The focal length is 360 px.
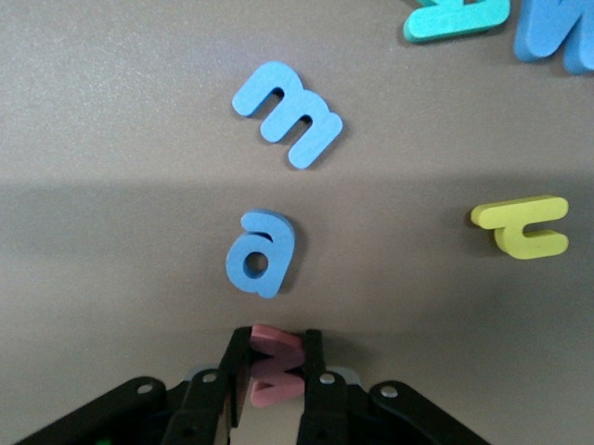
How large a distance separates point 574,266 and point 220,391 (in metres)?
0.15

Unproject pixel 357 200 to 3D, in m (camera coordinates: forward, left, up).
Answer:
(0.142, -0.023, 0.010)

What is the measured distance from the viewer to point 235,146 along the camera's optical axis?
0.14 metres

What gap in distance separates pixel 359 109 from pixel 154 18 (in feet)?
0.27

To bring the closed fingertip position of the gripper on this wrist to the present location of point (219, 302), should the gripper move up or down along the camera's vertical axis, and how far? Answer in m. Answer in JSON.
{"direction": "up", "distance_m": 0.030}

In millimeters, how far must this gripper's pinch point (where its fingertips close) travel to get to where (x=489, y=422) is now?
102

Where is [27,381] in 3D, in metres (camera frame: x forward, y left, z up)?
(0.162, 0.124, -0.071)

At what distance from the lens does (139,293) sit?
152 mm

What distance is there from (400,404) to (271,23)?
0.435ft

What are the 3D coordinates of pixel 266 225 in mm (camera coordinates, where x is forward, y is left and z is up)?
(137, 13, 0)

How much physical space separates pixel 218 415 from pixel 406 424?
50 millimetres

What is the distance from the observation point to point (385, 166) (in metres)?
0.14

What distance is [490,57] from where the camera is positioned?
130 millimetres

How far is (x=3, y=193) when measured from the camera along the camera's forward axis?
0.14 meters

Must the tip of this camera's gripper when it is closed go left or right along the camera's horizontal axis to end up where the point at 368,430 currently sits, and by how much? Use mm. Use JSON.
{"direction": "right", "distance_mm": 31}

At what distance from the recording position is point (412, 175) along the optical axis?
0.457 feet

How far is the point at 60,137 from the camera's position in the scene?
0.451 feet

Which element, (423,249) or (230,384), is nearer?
(230,384)

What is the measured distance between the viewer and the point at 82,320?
15.5 centimetres

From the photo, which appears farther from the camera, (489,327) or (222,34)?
(489,327)

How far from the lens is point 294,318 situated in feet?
0.50

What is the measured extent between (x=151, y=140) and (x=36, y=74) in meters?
0.05

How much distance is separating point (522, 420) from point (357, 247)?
0.375 ft

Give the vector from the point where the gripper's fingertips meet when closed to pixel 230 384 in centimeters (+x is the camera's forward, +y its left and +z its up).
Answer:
(-4.0, 1.4, 0.7)
